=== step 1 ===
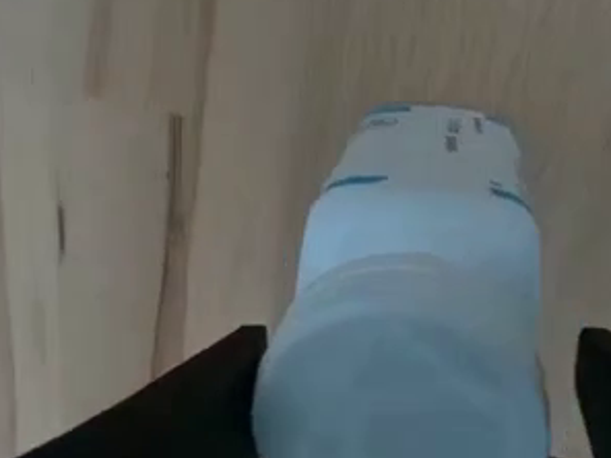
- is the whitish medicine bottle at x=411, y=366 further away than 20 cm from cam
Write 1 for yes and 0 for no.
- 0
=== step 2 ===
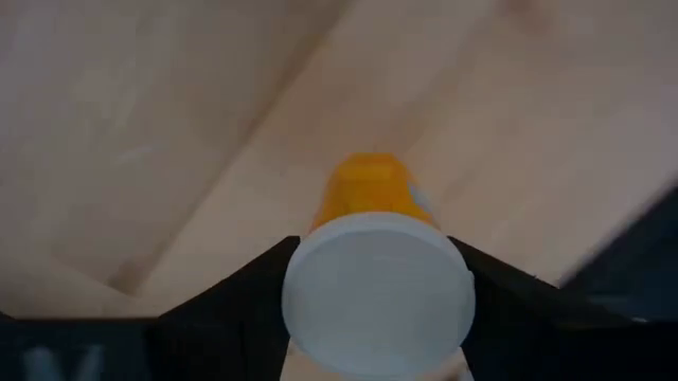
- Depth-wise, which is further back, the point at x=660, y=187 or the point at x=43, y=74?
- The point at x=660, y=187.
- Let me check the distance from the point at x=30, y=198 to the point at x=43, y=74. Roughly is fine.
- 6 cm.
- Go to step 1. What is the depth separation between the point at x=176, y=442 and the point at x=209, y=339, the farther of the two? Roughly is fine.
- 19 cm.
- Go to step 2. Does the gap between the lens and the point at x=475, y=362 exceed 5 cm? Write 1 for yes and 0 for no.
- 1
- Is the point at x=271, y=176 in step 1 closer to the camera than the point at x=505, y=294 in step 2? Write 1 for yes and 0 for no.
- 0
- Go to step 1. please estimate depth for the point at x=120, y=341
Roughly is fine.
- 27 cm.
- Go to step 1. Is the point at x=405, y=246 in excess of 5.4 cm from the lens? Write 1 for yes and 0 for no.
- 1
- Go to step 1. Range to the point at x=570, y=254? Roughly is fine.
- 16 cm.
